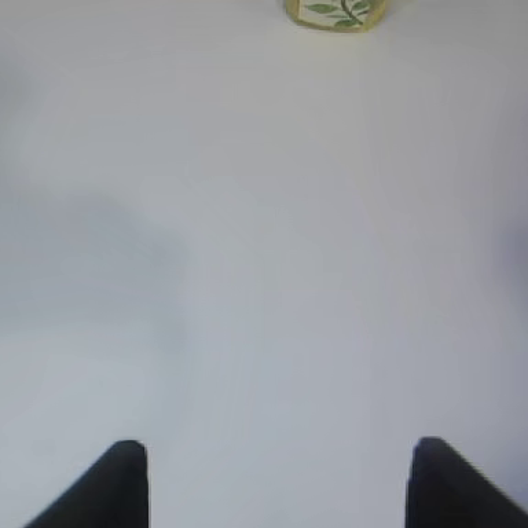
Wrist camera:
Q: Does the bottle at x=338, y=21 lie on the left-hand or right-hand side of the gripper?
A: right
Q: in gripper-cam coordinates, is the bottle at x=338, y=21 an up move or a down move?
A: up
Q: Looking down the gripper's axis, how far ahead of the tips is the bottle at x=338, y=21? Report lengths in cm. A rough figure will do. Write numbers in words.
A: thirty-two centimetres
